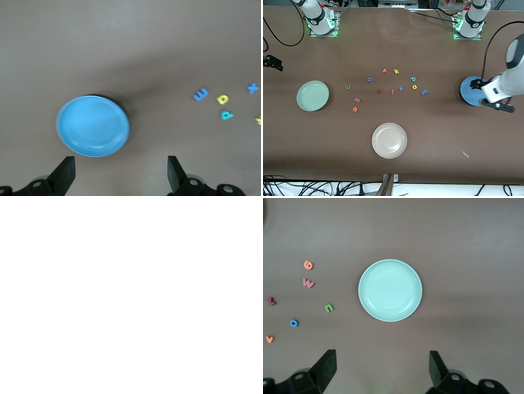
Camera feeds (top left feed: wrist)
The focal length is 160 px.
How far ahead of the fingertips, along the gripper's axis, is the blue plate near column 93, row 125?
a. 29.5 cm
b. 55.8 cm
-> a
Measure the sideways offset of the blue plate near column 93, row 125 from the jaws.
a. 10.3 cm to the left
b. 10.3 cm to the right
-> a
